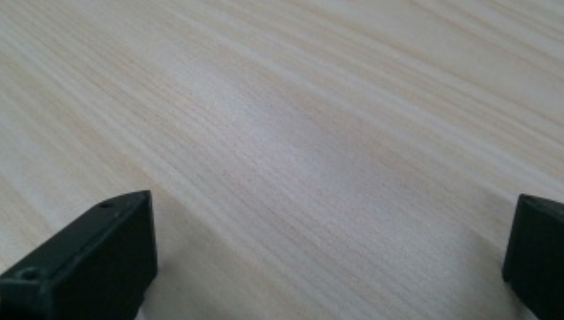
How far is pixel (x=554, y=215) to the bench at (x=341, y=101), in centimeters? Best guess: 7.1 cm.
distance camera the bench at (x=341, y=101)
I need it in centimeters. The bench at (x=341, y=101) sits about 12.6 cm away.
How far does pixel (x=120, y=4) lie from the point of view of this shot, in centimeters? Its depth is about 15.3 cm.
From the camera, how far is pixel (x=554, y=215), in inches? Looks like 2.8 in.
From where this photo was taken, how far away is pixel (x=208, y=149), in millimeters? It's roughly 118 mm from the lens.
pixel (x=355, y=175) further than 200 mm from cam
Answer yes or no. no
